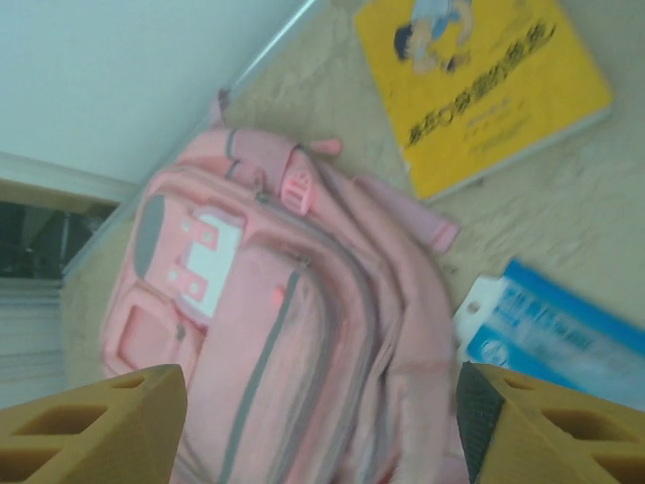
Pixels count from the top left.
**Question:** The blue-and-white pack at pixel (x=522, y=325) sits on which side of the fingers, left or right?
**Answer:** right

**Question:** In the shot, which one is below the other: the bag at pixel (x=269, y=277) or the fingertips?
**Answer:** the fingertips

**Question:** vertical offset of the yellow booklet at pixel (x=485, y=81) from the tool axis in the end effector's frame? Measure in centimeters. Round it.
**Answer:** 4 centimeters up

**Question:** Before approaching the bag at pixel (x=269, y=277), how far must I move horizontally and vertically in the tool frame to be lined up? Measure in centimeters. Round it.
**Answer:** 5 centimeters left and 11 centimeters down

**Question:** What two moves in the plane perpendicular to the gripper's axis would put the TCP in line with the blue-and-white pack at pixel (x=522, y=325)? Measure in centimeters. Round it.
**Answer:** 14 centimeters right and 10 centimeters down

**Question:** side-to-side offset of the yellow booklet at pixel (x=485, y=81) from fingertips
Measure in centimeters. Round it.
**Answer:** 12 centimeters right

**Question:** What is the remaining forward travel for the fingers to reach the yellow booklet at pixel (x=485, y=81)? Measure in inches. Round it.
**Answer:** approx. 10 inches

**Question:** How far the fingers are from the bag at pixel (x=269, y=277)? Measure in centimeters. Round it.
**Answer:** approx. 26 centimeters

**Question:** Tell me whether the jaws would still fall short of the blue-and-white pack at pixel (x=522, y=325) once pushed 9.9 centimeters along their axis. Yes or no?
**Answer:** yes

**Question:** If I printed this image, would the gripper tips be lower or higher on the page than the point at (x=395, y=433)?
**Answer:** higher

